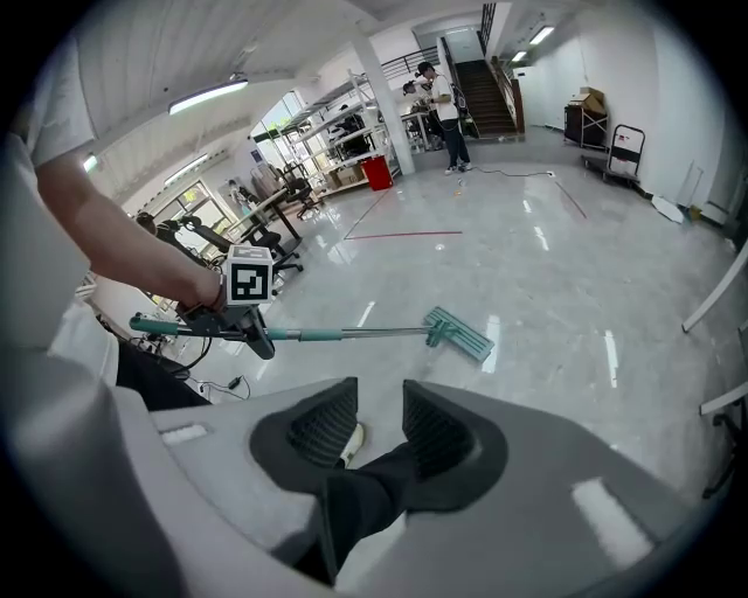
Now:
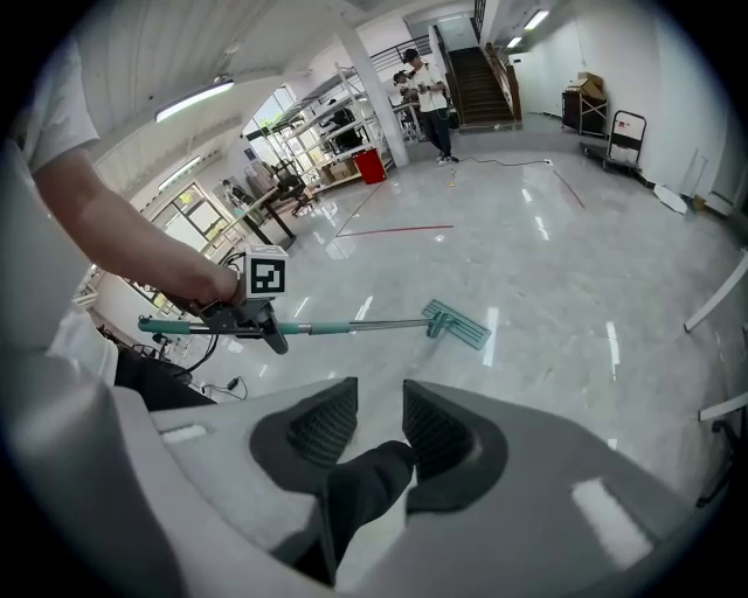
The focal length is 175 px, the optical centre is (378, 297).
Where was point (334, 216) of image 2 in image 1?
[339, 221]
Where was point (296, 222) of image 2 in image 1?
[301, 224]
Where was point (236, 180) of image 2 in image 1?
[242, 181]
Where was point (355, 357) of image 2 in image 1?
[366, 358]
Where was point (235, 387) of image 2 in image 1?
[237, 386]
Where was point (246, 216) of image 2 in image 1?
[253, 215]
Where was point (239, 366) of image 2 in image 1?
[237, 365]
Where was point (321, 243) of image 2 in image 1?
[323, 247]
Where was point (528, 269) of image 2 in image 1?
[535, 273]
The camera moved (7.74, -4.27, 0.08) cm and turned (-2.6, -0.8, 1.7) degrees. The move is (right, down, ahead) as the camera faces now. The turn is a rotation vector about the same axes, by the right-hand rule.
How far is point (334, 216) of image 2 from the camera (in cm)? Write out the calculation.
Match in image 1: (339, 221)
Lens distortion: small
Without the rotation = (339, 221) rotated by (2.6, 0.8, -1.7) degrees = (338, 213)
Disparity in x = 338 - 334 = 4 px, too small to triangulate
Depth by eye ≈ 211.2 cm
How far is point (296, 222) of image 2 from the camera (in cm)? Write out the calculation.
Match in image 1: (301, 224)
Lens distortion: too large to triangulate
Depth by eye ≈ 269.3 cm
